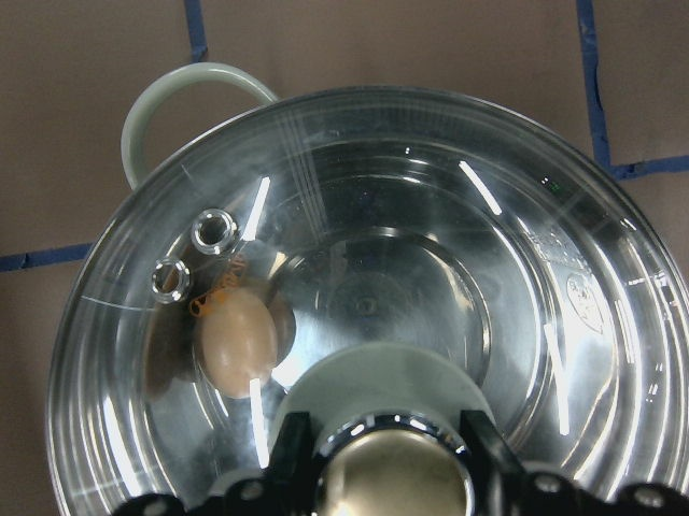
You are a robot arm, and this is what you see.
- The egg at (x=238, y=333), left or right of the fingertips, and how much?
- 6.7 cm left
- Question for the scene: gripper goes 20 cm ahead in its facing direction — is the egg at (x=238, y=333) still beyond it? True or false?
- False
